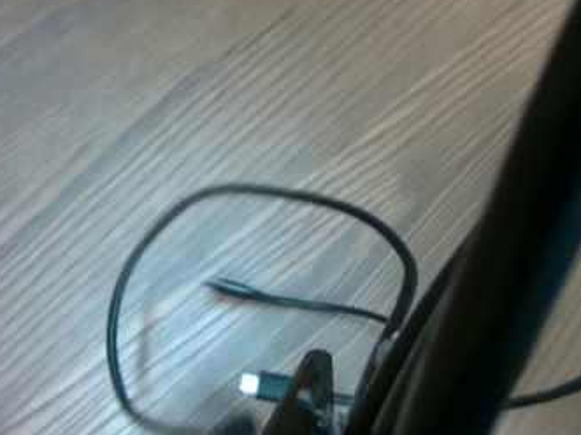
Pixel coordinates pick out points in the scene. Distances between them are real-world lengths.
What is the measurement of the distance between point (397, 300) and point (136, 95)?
24.6 centimetres

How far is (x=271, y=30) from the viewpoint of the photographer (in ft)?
1.526

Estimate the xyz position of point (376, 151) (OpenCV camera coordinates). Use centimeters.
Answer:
(6.9, -5.2, 44.7)

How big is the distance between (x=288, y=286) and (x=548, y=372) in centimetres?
20.7

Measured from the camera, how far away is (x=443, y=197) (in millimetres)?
444

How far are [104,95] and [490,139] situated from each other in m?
0.305

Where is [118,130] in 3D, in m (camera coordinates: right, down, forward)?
(-0.122, -0.064, 0.430)

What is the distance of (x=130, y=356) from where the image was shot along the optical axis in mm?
392

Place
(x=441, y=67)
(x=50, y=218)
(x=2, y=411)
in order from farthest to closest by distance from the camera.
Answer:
1. (x=441, y=67)
2. (x=50, y=218)
3. (x=2, y=411)

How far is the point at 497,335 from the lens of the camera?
57 mm

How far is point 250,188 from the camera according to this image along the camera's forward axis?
1.408 ft

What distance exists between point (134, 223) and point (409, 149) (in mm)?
214

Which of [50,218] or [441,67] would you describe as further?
[441,67]

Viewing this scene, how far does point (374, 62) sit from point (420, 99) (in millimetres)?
49

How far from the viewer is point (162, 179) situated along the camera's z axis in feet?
1.390

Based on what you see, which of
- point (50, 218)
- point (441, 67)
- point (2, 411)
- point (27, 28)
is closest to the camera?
point (2, 411)

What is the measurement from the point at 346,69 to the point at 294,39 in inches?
1.95

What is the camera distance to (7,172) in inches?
16.32

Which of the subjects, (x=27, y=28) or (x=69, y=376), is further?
(x=27, y=28)

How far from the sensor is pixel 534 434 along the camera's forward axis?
1.325 ft

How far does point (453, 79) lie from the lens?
47.2cm

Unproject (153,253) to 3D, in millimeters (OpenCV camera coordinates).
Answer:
(-92, 24, 410)

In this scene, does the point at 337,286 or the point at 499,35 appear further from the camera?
the point at 499,35
